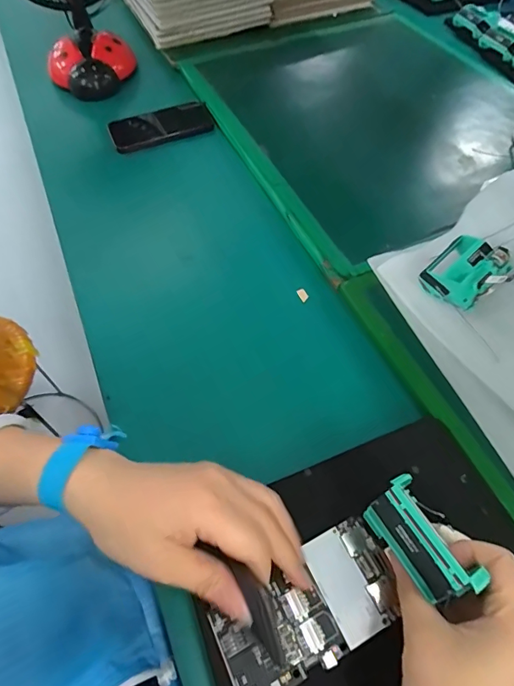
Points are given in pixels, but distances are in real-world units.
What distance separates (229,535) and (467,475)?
0.22 metres

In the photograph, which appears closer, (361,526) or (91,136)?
(361,526)

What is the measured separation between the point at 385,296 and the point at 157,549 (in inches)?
13.32

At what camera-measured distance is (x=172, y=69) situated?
713 millimetres

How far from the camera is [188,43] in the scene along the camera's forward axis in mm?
722

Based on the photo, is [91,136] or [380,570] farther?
[91,136]

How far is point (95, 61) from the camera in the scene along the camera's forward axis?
2.094ft

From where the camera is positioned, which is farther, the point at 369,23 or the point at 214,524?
the point at 369,23

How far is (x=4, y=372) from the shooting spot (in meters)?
0.77

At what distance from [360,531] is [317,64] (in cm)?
78.3

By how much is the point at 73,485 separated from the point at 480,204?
480 mm

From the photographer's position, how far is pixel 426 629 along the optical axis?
0.858 feet

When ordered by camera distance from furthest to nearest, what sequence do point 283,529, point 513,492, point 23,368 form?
point 23,368, point 513,492, point 283,529

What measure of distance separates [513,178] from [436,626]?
0.44m

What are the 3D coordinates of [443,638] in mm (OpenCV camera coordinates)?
(102, 161, 256)

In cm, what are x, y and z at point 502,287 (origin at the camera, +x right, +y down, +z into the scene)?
(23.7, -5.6, 42.8)

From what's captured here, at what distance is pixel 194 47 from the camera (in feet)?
2.37

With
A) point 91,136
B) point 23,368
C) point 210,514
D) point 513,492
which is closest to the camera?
point 210,514

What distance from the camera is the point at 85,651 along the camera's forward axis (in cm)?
25.0

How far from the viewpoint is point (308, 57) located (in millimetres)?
753

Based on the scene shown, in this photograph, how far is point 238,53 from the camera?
27.93 inches

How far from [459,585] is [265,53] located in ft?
2.60

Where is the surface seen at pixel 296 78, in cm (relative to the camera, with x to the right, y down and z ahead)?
(7.3, -49.1, 77.1)
